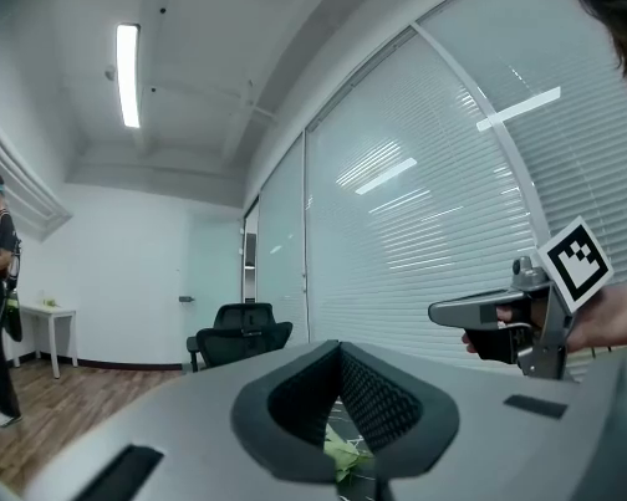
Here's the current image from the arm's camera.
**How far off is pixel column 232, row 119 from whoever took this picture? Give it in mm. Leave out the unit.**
2370

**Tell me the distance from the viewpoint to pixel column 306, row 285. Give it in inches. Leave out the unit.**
44.2

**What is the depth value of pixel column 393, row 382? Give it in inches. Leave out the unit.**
2.2

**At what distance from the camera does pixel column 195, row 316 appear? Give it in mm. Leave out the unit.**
2399

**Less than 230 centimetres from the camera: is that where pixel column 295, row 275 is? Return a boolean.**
True

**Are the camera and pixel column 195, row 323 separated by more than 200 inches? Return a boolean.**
False

